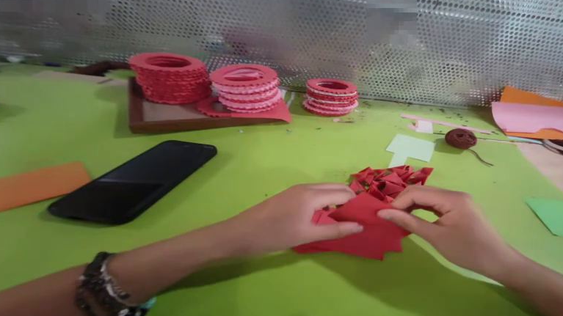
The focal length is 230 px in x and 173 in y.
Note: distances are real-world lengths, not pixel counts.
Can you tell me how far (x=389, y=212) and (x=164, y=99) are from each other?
485 millimetres

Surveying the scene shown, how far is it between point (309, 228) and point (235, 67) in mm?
454

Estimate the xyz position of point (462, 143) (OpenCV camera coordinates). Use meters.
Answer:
(0.316, -0.035, 0.341)

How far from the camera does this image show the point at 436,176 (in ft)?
1.010

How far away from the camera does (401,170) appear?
0.301 meters

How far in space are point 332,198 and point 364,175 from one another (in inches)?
5.35

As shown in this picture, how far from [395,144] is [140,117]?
1.452ft

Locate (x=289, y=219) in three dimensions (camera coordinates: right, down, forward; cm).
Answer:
(0.7, 6.3, 18.4)

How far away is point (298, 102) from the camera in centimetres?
58.2

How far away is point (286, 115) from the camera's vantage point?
480 millimetres

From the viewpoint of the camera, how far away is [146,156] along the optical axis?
37.6 cm

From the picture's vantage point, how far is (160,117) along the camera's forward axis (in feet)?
1.560

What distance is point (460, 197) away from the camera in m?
0.152

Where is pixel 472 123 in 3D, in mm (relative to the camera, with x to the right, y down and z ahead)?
(464, -114, 469)

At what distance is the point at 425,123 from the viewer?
0.461 m

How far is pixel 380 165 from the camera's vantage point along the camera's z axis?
340 mm

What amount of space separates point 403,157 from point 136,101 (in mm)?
486
